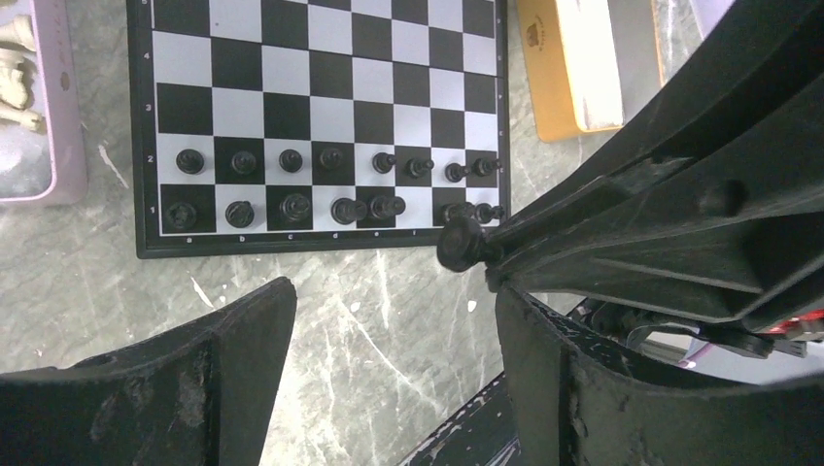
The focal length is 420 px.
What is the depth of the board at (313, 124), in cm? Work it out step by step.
Actual size: about 27.8 cm
Edge pixels: (132, 129), (507, 120)
Apparent size = sqrt((507 - 132)^2 + (129 - 120)^2) = 375 px
Distance from the camera = focal length * actual size / apparent size = 420 * 27.8 / 375 = 31.1 cm
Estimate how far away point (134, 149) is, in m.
0.256
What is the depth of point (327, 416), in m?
0.323
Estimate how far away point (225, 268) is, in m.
0.292
